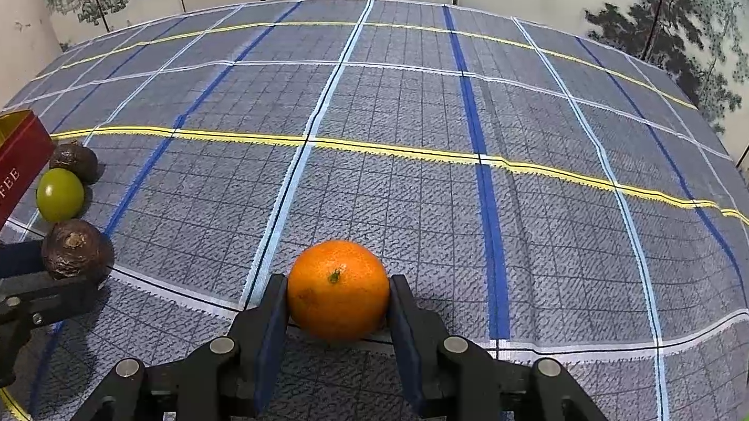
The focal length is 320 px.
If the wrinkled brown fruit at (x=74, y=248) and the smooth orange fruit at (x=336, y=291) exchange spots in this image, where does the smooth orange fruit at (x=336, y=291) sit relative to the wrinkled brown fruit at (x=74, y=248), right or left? Left
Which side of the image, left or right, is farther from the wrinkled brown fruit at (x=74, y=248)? Right
